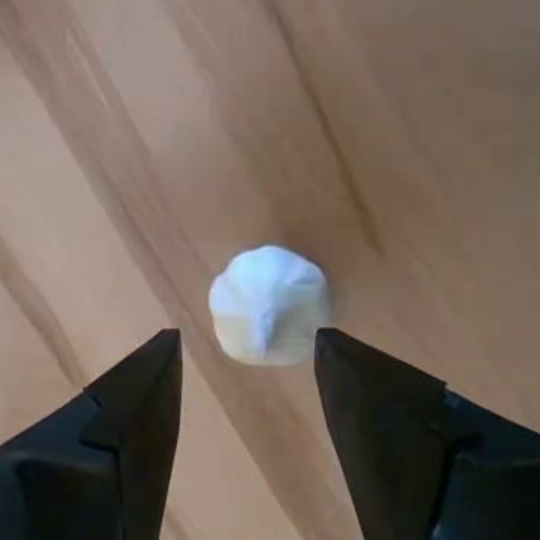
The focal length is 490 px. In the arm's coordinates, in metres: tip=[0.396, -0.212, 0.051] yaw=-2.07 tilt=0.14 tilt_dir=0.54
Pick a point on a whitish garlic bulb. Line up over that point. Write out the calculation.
Whitish garlic bulb: pixel (269, 291)
Spot straight below the gripper: (252, 329)
Error right in the picture ≈ 0.003 m
Error up in the picture ≈ 0.009 m
Picture right, in the arm's axes = (cos(yaw), sin(yaw)) = (cos(-2.07), sin(-2.07)) = (-0.479, -0.878)
Picture up, in the arm's axes = (-sin(yaw), cos(yaw)) = (0.878, -0.479)
Move = error right · picture right + error up · picture up = 0.003 · (-0.479, -0.878) + 0.009 · (0.878, -0.479) = (0.006, -0.007) m
Target = tip + move = (0.396, -0.212) + (0.006, -0.007) = (0.402, -0.219) m
Distance to move = √(0.006² + (-0.007)²) = 0.009 m
Lined up already (within 0.02 m)? 0.009 < 0.02, so yes
